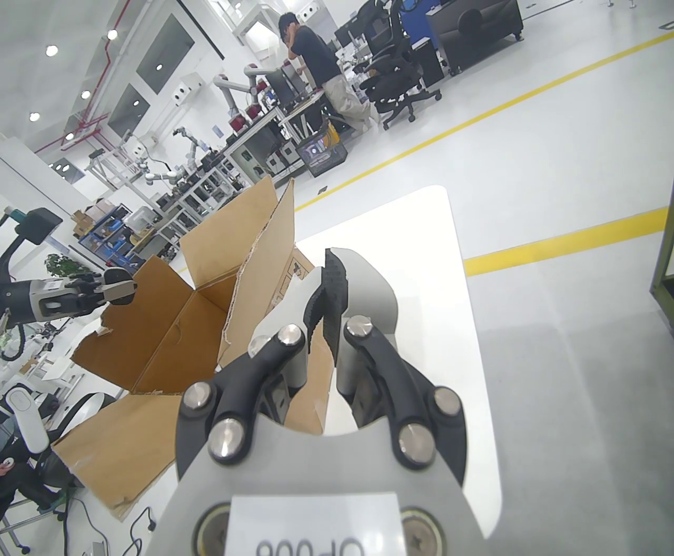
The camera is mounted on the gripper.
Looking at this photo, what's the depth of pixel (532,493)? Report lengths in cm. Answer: approx. 56.7 centimeters
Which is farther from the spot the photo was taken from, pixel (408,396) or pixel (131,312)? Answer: pixel (131,312)
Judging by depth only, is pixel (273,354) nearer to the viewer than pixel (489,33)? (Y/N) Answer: Y
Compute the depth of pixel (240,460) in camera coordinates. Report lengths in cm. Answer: approx. 5.4 centimeters
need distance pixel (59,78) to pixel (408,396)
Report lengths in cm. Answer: approx. 695.4 centimeters
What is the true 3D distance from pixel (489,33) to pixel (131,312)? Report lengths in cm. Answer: approx. 389.9 centimeters
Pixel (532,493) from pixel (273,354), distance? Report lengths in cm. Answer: approx. 90.6 centimeters
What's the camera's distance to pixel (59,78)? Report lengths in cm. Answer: approx. 392.0 centimeters
